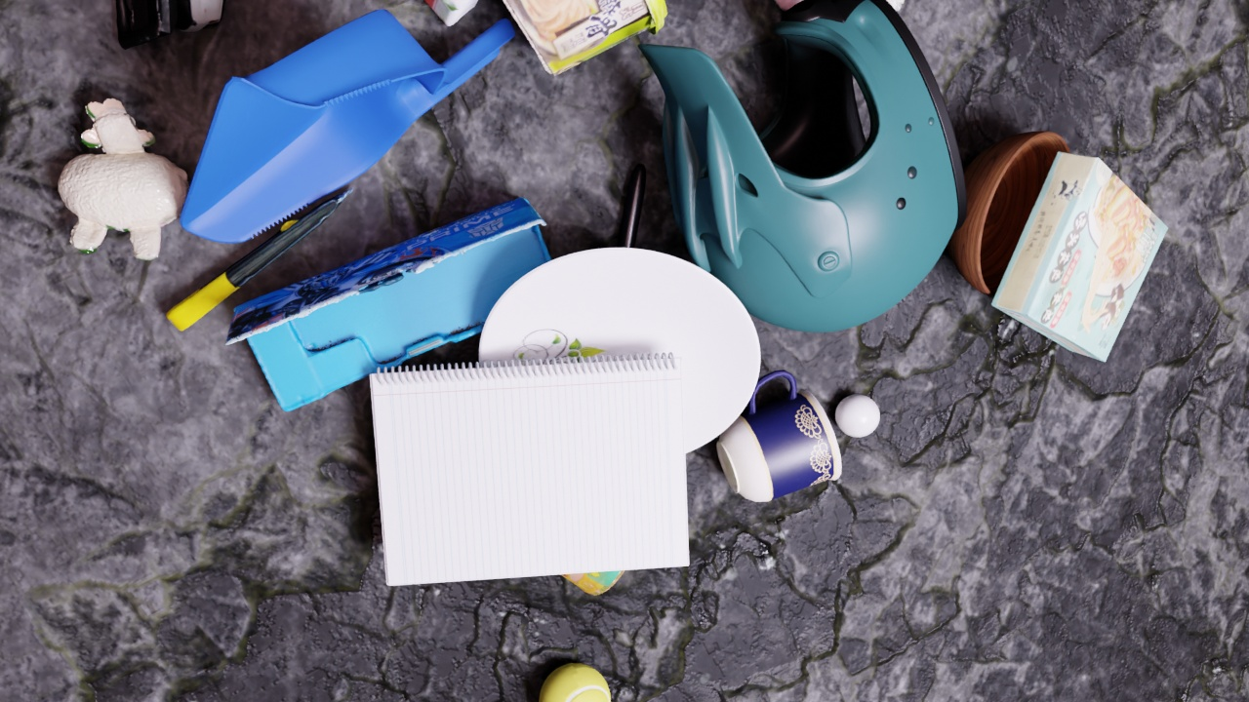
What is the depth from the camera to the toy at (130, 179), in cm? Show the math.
Edges: (95, 101), (95, 249)
Physical size across the line of sight ≈ 10.8 cm
Size in the image = 249 - 101 = 148 px
Focal length ≈ 900 px
Distance from the camera = focal length · physical size / size in the image = 900 · 10.8 / 148 = 65.7 cm
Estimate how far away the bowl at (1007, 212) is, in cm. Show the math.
Edges: (1054, 132), (973, 287)
Physical size across the line of sight ≈ 15.7 cm
Size in the image = √((1054 - 973)² + (287 - 132)²) = 175 px
Distance from the camera = focal length · physical size / size in the image = 900 · 15.7 / 175 = 80.7 cm
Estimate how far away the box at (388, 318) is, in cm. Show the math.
Edges: (230, 342), (542, 219)
Physical size across the line of sight ≈ 25.7 cm
Size in the image = √((542 - 230)² + (342 - 219)²) = 335 px
Distance from the camera = focal length · physical size / size in the image = 900 · 25.7 / 335 = 69.0 cm
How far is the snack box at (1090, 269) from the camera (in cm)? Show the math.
Edges: (1117, 175), (1041, 335)
Physical size across the line of sight ≈ 16.1 cm
Size in the image = √((1117 - 1041)² + (335 - 175)²) = 177 px
Distance from the camera = focal length · physical size / size in the image = 900 · 16.1 / 177 = 81.9 cm
